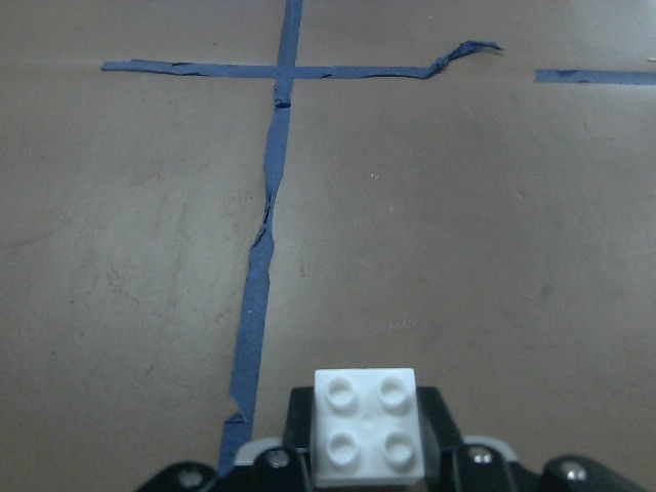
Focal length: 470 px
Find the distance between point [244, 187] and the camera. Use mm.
218 mm.
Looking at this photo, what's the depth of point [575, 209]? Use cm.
21 cm.
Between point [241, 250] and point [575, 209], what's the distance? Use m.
0.15 m.
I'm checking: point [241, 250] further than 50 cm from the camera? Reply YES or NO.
NO.
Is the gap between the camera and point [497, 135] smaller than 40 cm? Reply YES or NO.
YES.
